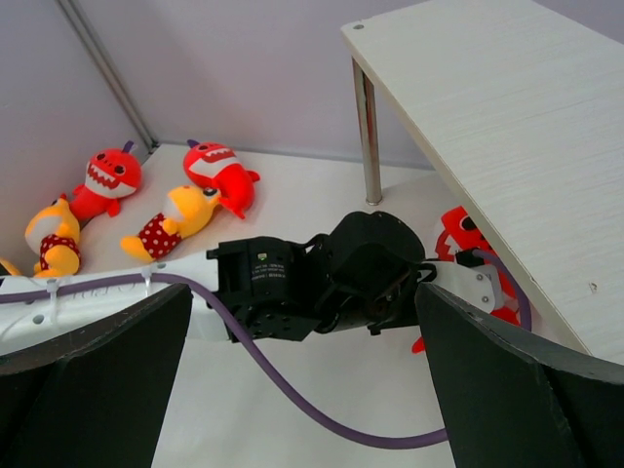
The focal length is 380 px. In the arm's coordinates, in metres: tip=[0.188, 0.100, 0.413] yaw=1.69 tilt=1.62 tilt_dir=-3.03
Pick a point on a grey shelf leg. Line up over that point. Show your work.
Grey shelf leg: at (365, 90)
Where the gripper would land: (326, 360)
Error right in the image ≈ 0.054 m
Error up in the image ≈ 0.390 m
Image right, in the arm's axes = (cos(yaw), sin(yaw)) = (cos(1.69), sin(1.69)) = (-0.119, 0.993)
Image up, in the arm's axes = (-sin(yaw), cos(yaw)) = (-0.993, -0.119)
Move = error right × image right + error up × image up = 0.054 × (-0.119, 0.993) + 0.390 × (-0.993, -0.119) = (-0.394, 0.007) m
Goal = tip + move = (0.188, 0.100) + (-0.394, 0.007) = (-0.206, 0.107) m
Length of the move = √((-0.394)² + 0.007²) = 0.394 m
Lined up to begin with (within 0.02 m)? 0.394 ≥ 0.02, so no
